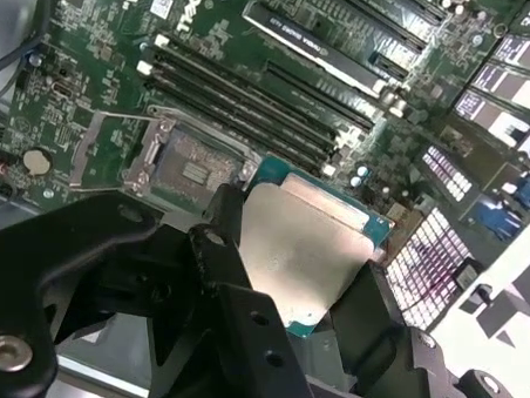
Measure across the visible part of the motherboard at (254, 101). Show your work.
Real size ≈ 32.6 cm
Edges: (13, 101), (455, 101)
Apparent size = 455 - 13 = 442 px
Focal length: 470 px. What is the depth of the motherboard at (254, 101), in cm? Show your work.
Distance from the camera = focal length * real size / apparent size = 470 * 32.6 / 442 = 34.7 cm
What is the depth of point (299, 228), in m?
0.140
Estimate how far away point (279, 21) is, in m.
0.251
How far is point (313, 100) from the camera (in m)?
0.337
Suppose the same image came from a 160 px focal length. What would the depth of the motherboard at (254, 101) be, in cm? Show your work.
Distance from the camera = focal length * real size / apparent size = 160 * 32.6 / 442 = 11.8 cm
